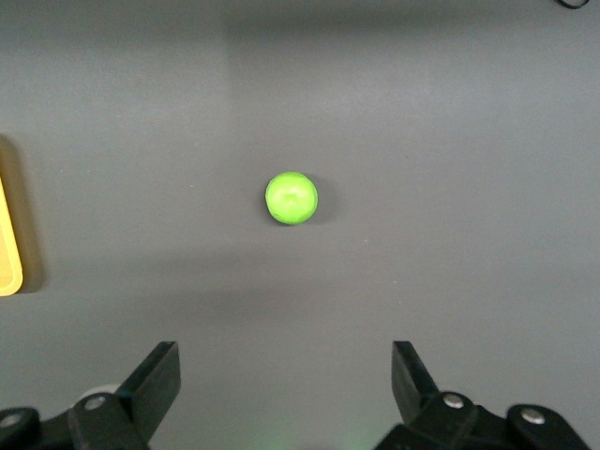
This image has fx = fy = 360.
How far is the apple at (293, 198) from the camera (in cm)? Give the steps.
Real size ≈ 7.8 cm
Opposite edges: (264, 198), (318, 198)
Size in the image = 318 − 264 = 54 px
Depth = focal length × real size / size in the image = 360 × 7.8 / 54 = 52.0 cm
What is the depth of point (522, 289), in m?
0.606
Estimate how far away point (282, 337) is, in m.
0.632
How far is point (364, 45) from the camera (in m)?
0.528
